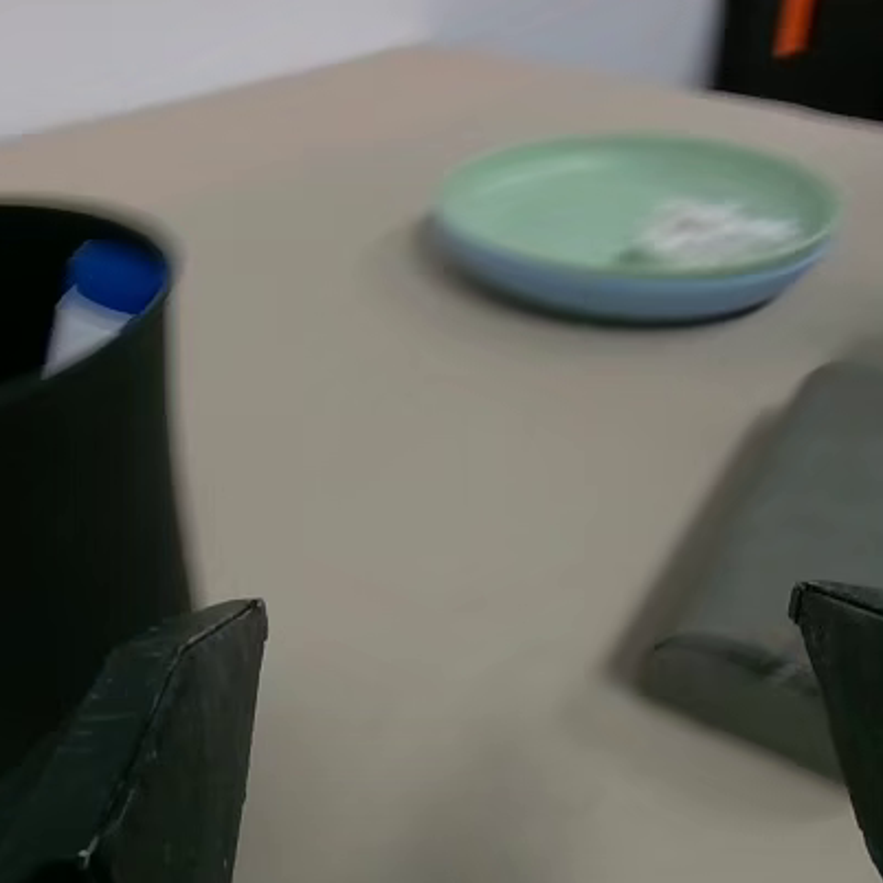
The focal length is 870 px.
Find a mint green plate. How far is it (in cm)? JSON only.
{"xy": [510, 200], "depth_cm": 45.6}
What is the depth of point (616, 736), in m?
0.20
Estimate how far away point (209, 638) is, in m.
0.09
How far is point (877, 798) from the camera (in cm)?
8.5
